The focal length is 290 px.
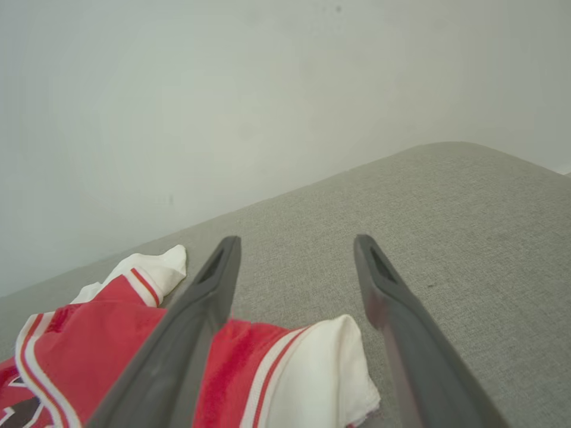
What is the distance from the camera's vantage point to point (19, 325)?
0.310 meters

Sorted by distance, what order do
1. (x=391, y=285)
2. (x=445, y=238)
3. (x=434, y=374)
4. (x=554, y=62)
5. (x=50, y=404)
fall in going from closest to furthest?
(x=434, y=374)
(x=391, y=285)
(x=50, y=404)
(x=445, y=238)
(x=554, y=62)

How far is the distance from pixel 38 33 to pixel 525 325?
63.2 centimetres

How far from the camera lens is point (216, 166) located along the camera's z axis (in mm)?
523

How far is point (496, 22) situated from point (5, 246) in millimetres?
943

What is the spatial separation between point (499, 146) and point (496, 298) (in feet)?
1.784

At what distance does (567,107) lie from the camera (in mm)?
553

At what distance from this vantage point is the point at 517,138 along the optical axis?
1.865ft

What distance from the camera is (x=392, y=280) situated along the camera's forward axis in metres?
0.085

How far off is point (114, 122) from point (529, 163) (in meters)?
0.570

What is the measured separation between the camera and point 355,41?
471mm

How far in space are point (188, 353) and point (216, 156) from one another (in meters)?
0.477

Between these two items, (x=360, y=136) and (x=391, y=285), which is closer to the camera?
(x=391, y=285)

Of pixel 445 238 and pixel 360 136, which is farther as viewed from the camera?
pixel 360 136

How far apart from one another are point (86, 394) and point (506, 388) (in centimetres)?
21.9

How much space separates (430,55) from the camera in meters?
0.490

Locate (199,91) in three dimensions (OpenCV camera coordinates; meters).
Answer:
(-0.132, -0.189, 0.476)

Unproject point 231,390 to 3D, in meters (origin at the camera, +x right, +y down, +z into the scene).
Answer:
(-0.028, 0.090, 0.143)

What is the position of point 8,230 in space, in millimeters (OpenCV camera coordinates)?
(-481, 30, 524)

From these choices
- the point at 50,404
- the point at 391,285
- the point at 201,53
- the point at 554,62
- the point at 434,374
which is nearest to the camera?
the point at 434,374

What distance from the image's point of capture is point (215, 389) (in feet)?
0.487

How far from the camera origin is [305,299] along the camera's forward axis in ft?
0.708

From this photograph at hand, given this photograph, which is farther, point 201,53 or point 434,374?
point 201,53
